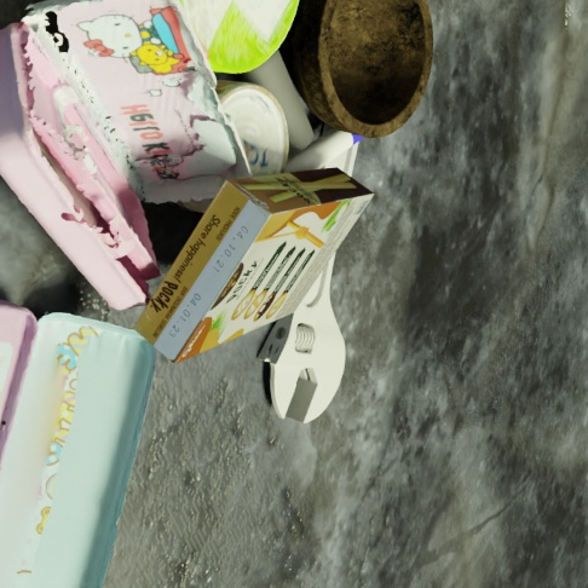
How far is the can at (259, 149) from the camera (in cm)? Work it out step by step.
Opposite edges: (243, 81), (202, 212)
Real size ≈ 8.6 cm
Size in pixels = √((243 − 202)² + (212 − 81)²) = 137 px
Focal length ≈ 1110 px
Distance from the camera = focal length × real size / size in pixels = 1110 × 8.6 / 137 = 69.7 cm
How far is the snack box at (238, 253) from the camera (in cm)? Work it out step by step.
Opposite edges: (311, 170), (188, 358)
Real size ≈ 13.7 cm
Size in pixels = √((311 − 188)² + (358 − 170)²) = 225 px
Distance from the camera = focal length × real size / size in pixels = 1110 × 13.7 / 225 = 67.6 cm
